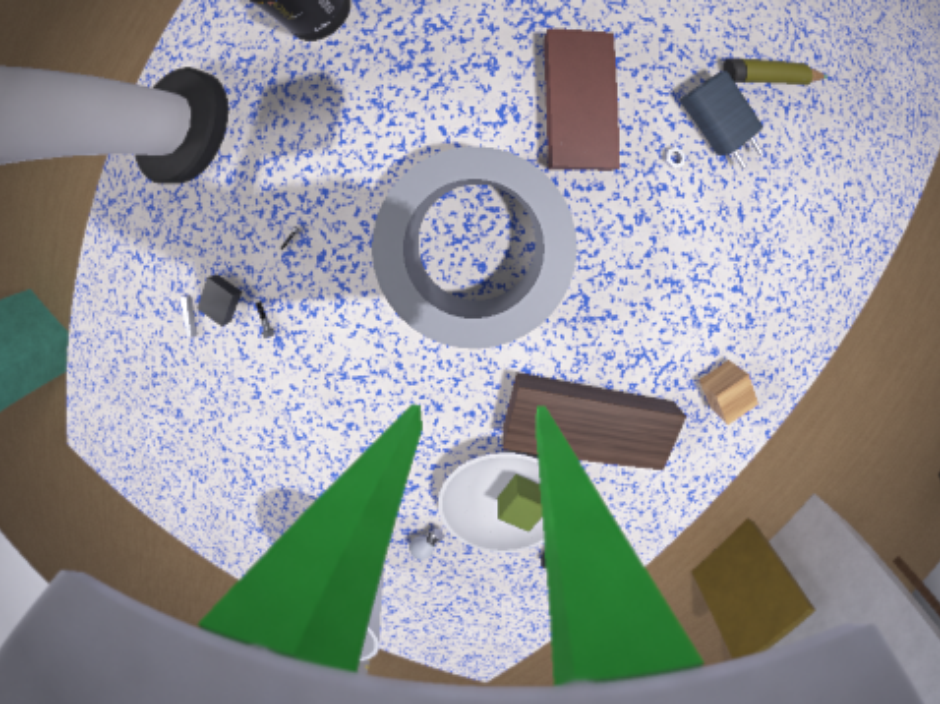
> How deep is the cube seen at (728, 392) relative to the fingertips, in the gripper's pointing direction? Round it.
13 centimetres
> Which one is the hand closer to, the block seen at (594, 421) or the bowl seen at (480, 500)?
the block
> in gripper-cam coordinates, is the block seen at (581, 101) an up move or a down move?
up
> Gripper-to-cube seen at (520, 504) alignment offset, please. Round it.
right: 2 centimetres and down: 14 centimetres
